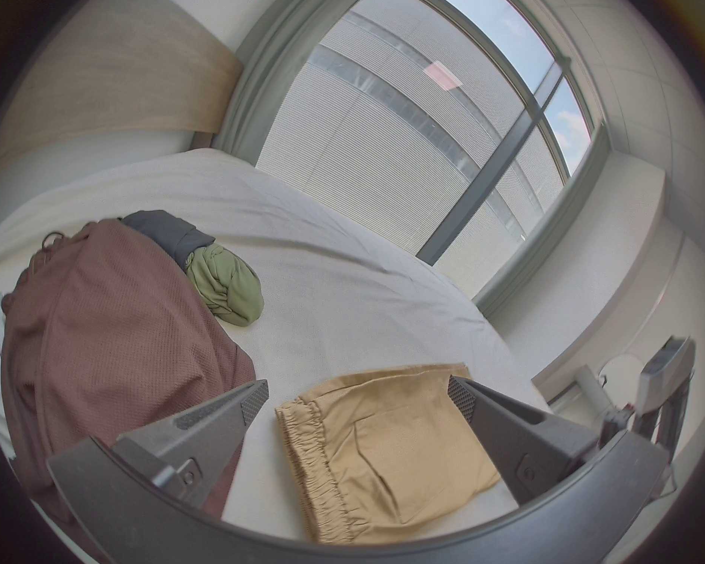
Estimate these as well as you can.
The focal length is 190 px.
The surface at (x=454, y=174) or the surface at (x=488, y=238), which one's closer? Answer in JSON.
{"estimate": "surface at (x=454, y=174)"}

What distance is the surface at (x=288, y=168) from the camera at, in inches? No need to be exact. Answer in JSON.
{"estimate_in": 40}

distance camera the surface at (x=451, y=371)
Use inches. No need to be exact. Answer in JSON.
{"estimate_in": 15}

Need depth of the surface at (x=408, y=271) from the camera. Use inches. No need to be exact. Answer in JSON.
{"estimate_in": 34}

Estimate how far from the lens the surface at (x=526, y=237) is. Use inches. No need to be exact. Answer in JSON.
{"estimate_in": 53}

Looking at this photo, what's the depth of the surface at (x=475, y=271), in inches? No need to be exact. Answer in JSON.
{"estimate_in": 61}

